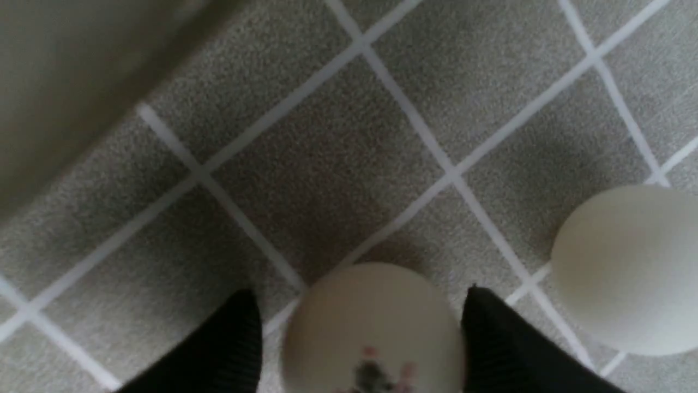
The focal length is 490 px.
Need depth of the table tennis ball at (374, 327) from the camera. 8.8 centimeters.
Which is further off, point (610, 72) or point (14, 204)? Point (610, 72).
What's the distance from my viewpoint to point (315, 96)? 10.5 centimeters.
